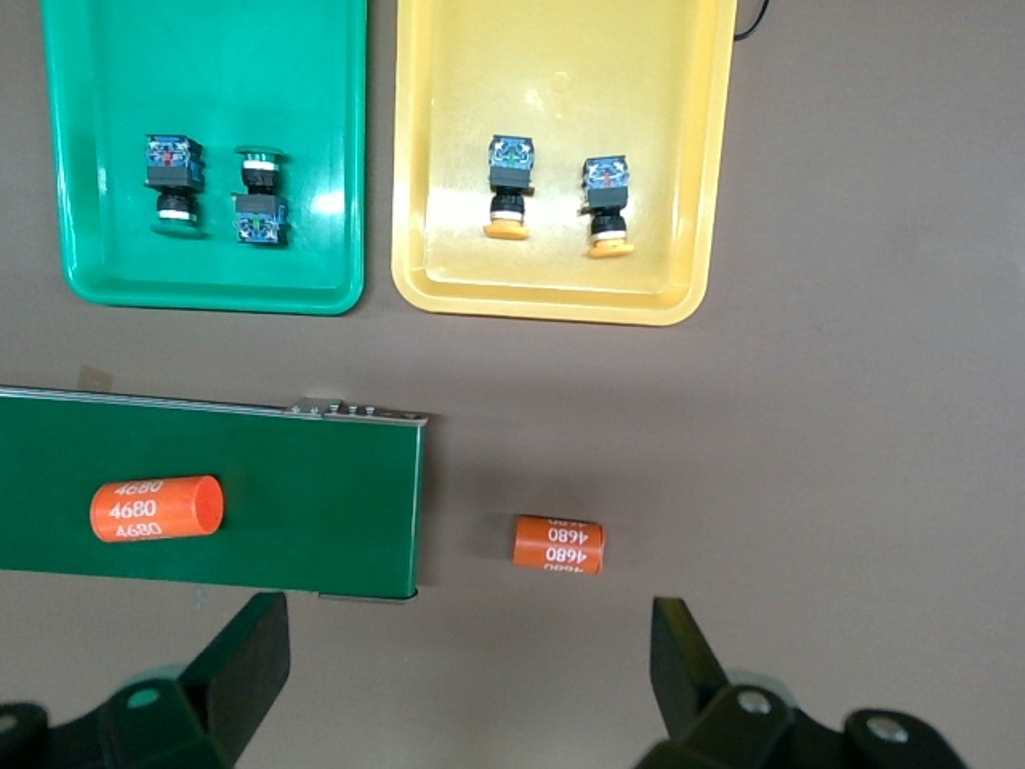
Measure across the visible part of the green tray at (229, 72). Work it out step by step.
True size ~ 25.0 cm
Opposite edges: (56, 157), (362, 157)
Apparent size = 362 - 56 = 306 px
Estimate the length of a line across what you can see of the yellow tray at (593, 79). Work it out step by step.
True size ~ 26.7 cm
Opposite edges: (394, 152), (717, 163)
Apparent size = sqrt((717 - 394)**2 + (163 - 152)**2) = 323 px
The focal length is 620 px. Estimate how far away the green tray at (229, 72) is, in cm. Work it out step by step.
Depth = focal length * true size / apparent size = 620 * 25.0 / 306 = 50.7 cm
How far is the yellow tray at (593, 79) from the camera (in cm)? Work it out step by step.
Depth = focal length * true size / apparent size = 620 * 26.7 / 323 = 51.3 cm
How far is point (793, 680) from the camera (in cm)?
61.1
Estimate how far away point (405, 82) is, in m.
0.498
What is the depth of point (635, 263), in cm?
54.4
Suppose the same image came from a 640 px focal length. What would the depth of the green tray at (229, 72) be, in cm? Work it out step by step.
Depth = focal length * true size / apparent size = 640 * 25.0 / 306 = 52.3 cm
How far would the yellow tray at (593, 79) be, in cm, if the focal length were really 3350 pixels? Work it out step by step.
Depth = focal length * true size / apparent size = 3350 * 26.7 / 323 = 276.9 cm
